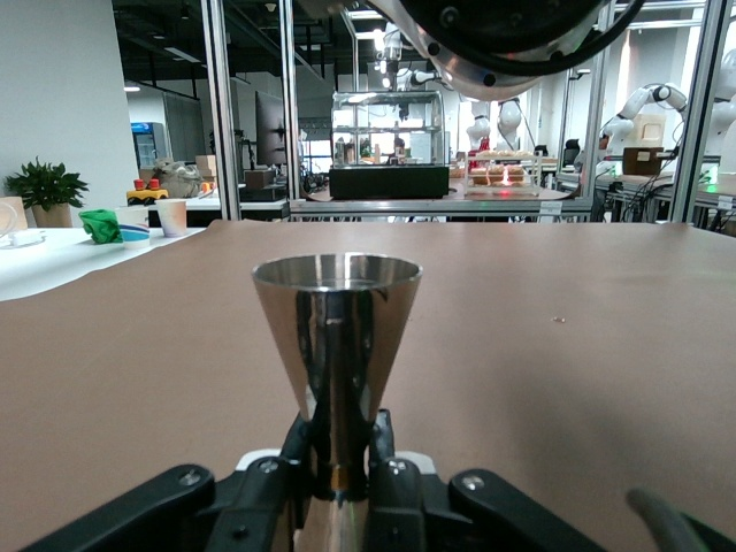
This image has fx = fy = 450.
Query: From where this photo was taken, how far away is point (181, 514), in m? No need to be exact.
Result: About 0.10m from the camera.
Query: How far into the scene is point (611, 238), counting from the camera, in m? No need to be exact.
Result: The camera is 0.92m from point (611, 238).
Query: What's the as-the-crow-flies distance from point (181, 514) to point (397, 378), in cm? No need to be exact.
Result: I'd say 27cm.
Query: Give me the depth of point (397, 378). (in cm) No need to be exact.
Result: Approximately 36cm.
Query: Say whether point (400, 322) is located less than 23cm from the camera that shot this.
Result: Yes.
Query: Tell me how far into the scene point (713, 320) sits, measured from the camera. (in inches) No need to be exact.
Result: It's about 19in away.
